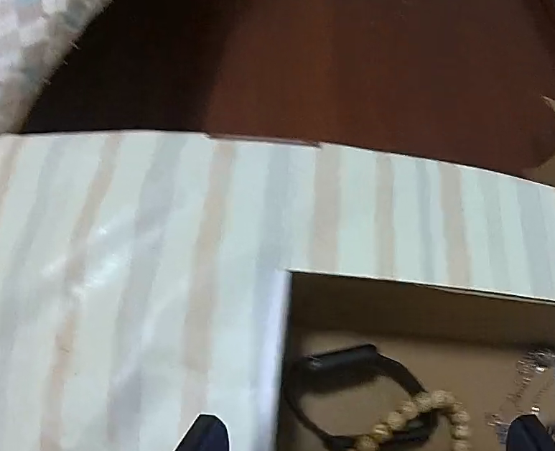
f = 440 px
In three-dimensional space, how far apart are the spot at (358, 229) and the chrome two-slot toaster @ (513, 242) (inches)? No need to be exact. Not in view
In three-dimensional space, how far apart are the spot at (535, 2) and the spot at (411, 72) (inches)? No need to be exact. 31 inches
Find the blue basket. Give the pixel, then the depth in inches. Not in frame
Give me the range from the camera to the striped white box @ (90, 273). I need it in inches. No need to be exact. 9 inches
